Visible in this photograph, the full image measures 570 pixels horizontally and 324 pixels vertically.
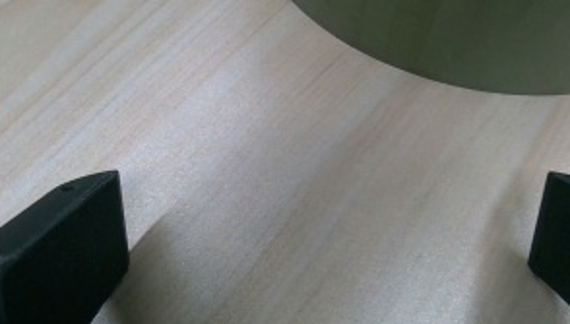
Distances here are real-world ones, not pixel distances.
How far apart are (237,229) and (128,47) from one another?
0.218 ft

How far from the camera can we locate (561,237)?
7.8 cm

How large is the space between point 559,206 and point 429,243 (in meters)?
0.029

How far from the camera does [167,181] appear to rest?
0.106 m

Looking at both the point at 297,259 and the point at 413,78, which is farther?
the point at 413,78

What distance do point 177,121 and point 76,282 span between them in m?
0.056

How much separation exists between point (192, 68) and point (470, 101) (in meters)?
0.079

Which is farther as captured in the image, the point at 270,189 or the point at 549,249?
the point at 270,189

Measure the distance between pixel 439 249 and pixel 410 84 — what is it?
0.156 feet

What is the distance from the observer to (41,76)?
0.396ft

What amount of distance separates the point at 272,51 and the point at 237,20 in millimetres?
17

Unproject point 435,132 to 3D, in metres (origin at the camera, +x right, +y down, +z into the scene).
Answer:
(0.040, -0.008, 0.112)

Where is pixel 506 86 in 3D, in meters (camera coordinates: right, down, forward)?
(0.061, -0.021, 0.114)

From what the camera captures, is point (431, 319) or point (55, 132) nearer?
point (431, 319)

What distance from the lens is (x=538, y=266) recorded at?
9.3cm

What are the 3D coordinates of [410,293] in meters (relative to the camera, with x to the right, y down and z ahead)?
(0.028, 0.029, 0.094)

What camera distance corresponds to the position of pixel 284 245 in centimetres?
9.9

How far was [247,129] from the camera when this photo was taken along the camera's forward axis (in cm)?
11.3

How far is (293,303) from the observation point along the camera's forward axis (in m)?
0.093

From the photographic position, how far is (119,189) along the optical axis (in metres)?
0.081

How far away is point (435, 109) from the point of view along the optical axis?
0.115 m
